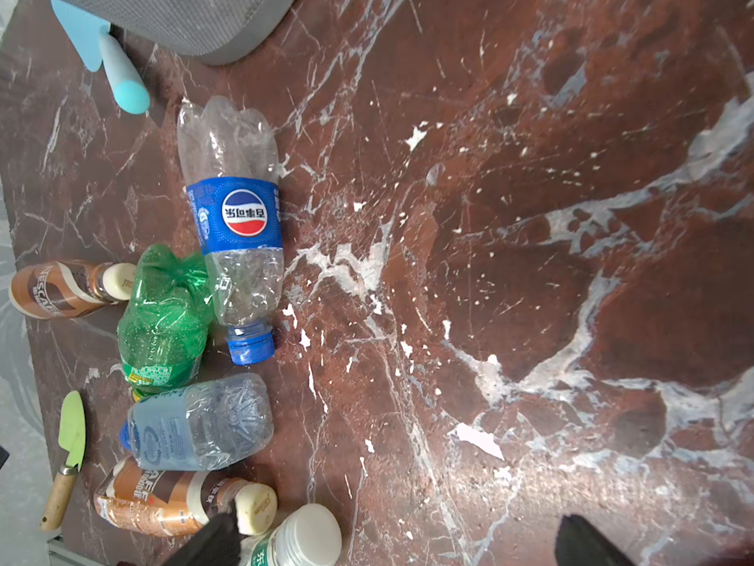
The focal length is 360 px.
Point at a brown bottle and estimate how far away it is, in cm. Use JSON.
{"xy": [59, 288], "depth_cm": 35.4}
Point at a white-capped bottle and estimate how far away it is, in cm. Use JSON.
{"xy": [286, 558], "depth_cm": 22.5}
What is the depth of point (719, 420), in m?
0.14
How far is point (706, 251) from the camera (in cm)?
14.1
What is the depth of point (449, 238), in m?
0.19
